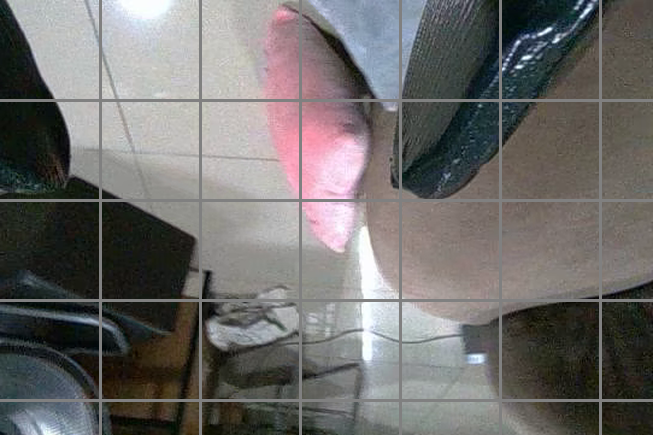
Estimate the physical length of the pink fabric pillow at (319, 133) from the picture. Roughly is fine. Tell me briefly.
Looks like 40 cm.
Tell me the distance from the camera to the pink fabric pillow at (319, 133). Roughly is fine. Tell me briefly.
66 cm.
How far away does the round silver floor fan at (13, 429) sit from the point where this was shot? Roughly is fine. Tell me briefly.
It's 100 cm away.
